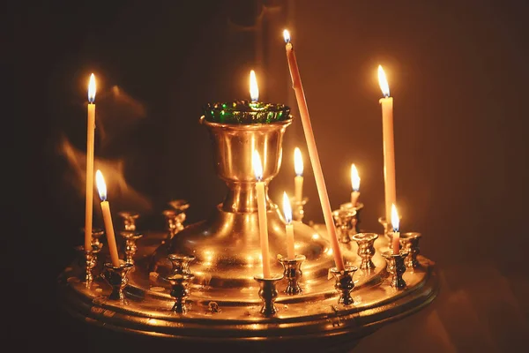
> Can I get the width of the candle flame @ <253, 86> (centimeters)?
The width of the candle flame @ <253, 86> is 0.8 centimetres.
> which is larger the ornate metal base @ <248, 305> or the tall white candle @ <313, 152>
Between the ornate metal base @ <248, 305> and the tall white candle @ <313, 152>, the one that would be longer end to end is the ornate metal base.
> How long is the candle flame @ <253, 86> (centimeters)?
Measured end to end, the candle flame @ <253, 86> is approximately 2.7 centimetres.
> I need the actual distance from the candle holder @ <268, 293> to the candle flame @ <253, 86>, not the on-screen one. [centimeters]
Measured point to point, the candle holder @ <268, 293> and the candle flame @ <253, 86> are 22.4 centimetres apart.
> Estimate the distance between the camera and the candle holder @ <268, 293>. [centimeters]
The camera's distance to the candle holder @ <268, 293> comes out to 110.6 centimetres.
